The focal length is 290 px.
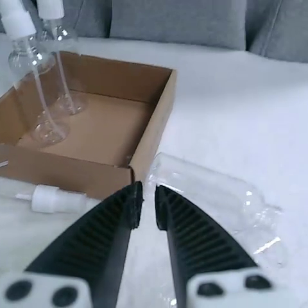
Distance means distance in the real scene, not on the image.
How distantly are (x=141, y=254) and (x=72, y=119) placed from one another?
18.8 centimetres

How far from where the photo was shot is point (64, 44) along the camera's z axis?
30.5cm

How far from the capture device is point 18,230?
24.5cm

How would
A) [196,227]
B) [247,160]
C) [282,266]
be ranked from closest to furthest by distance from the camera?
[196,227]
[282,266]
[247,160]

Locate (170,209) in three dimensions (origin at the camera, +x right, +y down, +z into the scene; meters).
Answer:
(0.007, 0.023, 0.121)

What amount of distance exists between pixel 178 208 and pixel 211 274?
1.61 inches

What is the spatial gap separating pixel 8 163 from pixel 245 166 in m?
0.23

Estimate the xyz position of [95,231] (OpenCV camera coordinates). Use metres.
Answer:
(-0.021, 0.027, 0.102)

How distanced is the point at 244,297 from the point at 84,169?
0.19 metres

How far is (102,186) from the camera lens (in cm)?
25.1

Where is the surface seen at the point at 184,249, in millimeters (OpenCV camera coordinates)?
(10, 31, 95)

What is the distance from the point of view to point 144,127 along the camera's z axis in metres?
0.34

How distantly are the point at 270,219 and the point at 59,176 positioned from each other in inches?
7.44

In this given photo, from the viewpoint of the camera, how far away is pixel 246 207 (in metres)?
0.26

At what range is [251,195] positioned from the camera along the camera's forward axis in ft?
0.89

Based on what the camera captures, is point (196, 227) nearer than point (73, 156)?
Yes

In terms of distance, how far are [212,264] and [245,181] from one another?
20.9cm

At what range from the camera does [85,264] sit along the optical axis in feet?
0.28

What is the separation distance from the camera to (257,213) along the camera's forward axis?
0.26 m

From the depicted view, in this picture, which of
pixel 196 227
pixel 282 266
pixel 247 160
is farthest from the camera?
pixel 247 160

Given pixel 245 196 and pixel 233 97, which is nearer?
pixel 245 196

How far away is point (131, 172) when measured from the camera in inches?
9.03

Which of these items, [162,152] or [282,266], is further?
[162,152]
